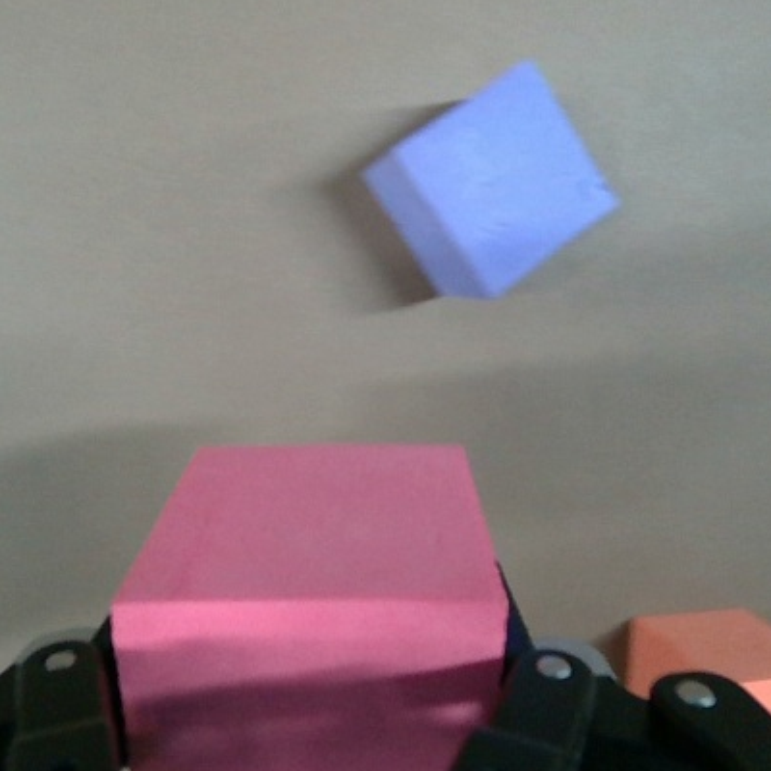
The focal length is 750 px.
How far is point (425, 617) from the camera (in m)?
0.112
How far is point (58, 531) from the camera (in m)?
0.299
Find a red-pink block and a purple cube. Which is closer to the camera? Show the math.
Red-pink block: at (305, 604), depth ≈ 11.1 cm
Purple cube: at (492, 180), depth ≈ 25.9 cm
Comparison: 11.1 < 25.9
Closer: red-pink block
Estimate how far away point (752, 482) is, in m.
0.363
